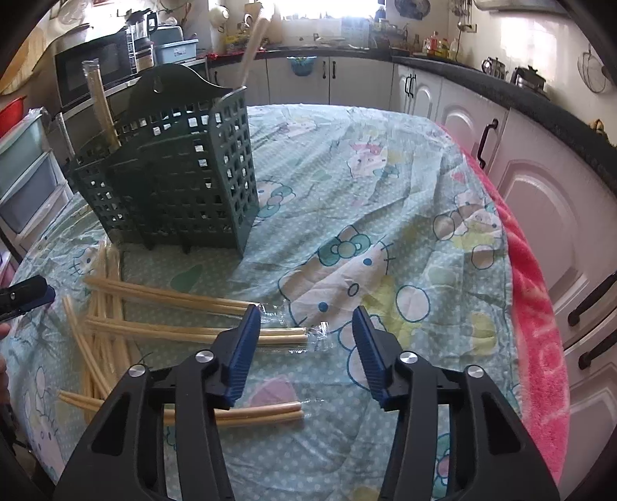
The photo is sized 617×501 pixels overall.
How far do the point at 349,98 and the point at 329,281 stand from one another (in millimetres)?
1536

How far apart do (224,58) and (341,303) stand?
5.703ft

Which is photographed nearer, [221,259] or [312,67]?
[221,259]

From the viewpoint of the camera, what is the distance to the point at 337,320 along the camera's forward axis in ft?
0.488

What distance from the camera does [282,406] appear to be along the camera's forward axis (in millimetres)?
109

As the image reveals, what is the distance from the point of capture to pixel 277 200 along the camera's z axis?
23.5 centimetres

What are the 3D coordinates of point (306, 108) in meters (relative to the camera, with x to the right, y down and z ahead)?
(0.001, -0.324, 0.460)

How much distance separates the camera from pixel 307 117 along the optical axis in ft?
1.344

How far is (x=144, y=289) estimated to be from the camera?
158mm

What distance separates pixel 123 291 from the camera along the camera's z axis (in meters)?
0.156

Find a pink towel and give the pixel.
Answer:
(540, 308)

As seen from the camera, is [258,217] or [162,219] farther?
[258,217]

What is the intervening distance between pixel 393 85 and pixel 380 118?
44.41 inches

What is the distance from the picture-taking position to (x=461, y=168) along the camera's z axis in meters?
0.275

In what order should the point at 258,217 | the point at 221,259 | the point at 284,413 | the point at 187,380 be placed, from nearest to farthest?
the point at 187,380 < the point at 284,413 < the point at 221,259 < the point at 258,217

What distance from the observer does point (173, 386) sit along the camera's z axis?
0.206ft

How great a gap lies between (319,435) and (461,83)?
2.429 feet

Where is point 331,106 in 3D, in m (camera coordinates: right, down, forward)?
(0.059, -0.339, 0.471)

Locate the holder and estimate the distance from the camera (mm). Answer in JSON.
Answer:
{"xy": [181, 174], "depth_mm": 137}
